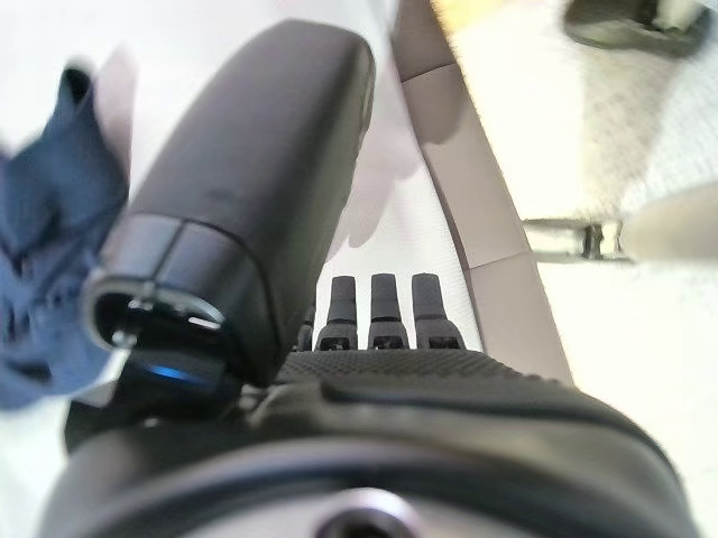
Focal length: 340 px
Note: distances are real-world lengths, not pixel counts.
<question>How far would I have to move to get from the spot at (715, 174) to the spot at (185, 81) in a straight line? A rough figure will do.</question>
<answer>Roughly 89 cm.</answer>
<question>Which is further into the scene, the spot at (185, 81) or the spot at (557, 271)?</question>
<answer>Farther: the spot at (557, 271)</answer>
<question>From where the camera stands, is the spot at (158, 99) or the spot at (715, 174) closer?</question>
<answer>The spot at (158, 99), it seems.</answer>
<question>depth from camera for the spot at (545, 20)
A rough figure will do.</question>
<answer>That's 66 cm.</answer>
